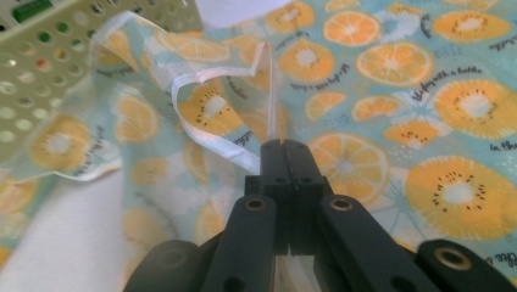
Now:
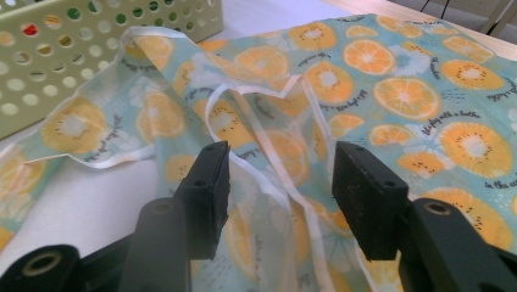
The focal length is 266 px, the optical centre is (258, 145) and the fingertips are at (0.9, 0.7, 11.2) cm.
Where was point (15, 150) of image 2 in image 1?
[2, 174]
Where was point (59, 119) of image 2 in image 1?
[43, 140]
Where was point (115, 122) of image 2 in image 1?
[99, 133]
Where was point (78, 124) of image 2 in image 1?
[63, 141]
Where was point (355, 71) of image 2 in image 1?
[336, 45]
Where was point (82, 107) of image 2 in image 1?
[65, 124]
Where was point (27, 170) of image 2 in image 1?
[17, 191]
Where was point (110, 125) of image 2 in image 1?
[94, 137]
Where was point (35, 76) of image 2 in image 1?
[22, 102]
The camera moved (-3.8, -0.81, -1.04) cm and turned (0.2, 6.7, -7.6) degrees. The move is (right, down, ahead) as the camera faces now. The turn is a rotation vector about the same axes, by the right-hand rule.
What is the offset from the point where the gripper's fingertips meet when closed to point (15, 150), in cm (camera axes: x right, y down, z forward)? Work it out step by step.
Same point in image 1: (2, 174)
Lens distortion: small
With the camera's turn undone = (2, 174) rotated by (-0.2, -6.7, 7.6) degrees = (-68, 138)
Parallax in x = -68 - 15 = -83 px
Pixels from centre = -68 - 258 = -326 px
Depth = (focal length * move right - pixels from centre * move ahead) / parallax = (266 * (-3.8) - (-326) * (-1.04)) / (-83) = (-1010.8 - 339.04) / (-83) = -1349.84 / (-83) = 16.3 cm
Right of the camera = (x - centre x) * depth / focal length = (15 - 258) * 16.3 / 266 = -14.9 cm
Down from the camera = (y - centre y) * depth / focal length = (150 - 145) * 16.3 / 266 = 0.3 cm
From the fingertips = (right, down, depth) - fingertips = (-14.9, 0.3, 16.3) - (0.9, 0.7, 11.2) = (-15.8, -0.4, 5.1) cm
Would the fingertips close on that exact spot? no
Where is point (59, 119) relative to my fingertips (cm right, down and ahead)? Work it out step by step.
Same point in image 1: (43, 140)
Lens distortion: small
With the camera's turn undone = (43, 140) rotated by (-0.2, -6.7, 7.6) degrees = (-11, 107)
Parallax in x = -11 - 59 = -70 px
Pixels from centre = -11 - 258 = -269 px
Depth = (focal length * move right - pixels from centre * move ahead) / parallax = (266 * (-3.8) - (-269) * (-1.04)) / (-70) = (-1010.8 - 279.76) / (-70) = -1290.56 / (-70) = 18.4 cm
Right of the camera = (x - centre x) * depth / focal length = (59 - 258) * 18.4 / 266 = -13.8 cm
Down from the camera = (y - centre y) * depth / focal length = (119 - 145) * 18.4 / 266 = -1.8 cm
From the fingertips = (right, down, depth) - fingertips = (-13.8, -1.8, 18.4) - (0.9, 0.7, 11.2) = (-14.7, -2.5, 7.2) cm
Would the fingertips close on that exact spot? no
